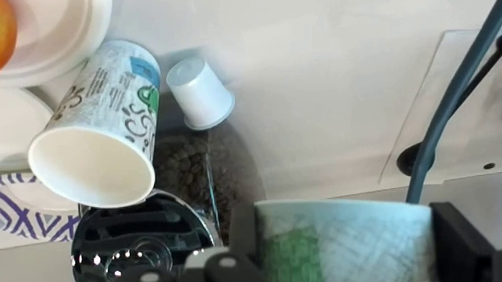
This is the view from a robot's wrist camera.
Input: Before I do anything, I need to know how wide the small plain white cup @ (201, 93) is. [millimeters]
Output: about 42 mm
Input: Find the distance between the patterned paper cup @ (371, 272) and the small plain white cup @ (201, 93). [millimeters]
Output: about 291 mm
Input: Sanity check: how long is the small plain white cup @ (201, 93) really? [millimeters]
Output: about 62 mm
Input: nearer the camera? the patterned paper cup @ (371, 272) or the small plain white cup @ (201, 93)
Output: the patterned paper cup
